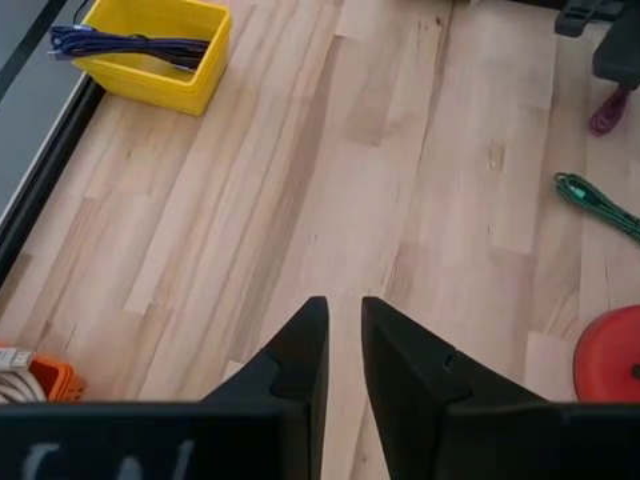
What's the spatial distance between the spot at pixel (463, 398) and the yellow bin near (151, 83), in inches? ~19.1 in
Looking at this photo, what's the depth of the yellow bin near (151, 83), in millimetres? ~458 mm
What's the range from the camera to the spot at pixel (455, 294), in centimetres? ~43.9 cm
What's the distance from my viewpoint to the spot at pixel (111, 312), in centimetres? ~42.4 cm
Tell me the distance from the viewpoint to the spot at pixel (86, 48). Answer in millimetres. ~438 mm
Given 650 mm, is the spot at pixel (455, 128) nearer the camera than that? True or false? true
